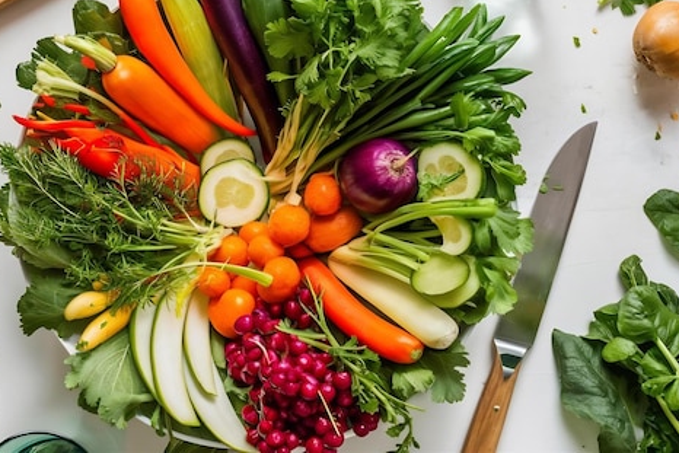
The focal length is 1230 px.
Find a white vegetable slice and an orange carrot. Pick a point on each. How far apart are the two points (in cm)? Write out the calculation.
White vegetable slice: at (171, 360), depth ≈ 95.7 cm
Orange carrot: at (166, 50), depth ≈ 97.3 cm
Difference across the image ≈ 24.4 cm
Depth difference = 97.3 - 95.7 = 1.6 cm
Distance = sqrt(difference across the image^2 + depth difference^2) = sqrt(24.4^2 + 1.6^2) = 24.5 cm
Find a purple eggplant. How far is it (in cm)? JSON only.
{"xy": [239, 48], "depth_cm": 97.2}
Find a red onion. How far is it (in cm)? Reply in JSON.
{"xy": [378, 175], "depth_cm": 92.9}
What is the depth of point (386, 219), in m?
0.957
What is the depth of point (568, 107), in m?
1.056
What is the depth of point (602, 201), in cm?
105.2
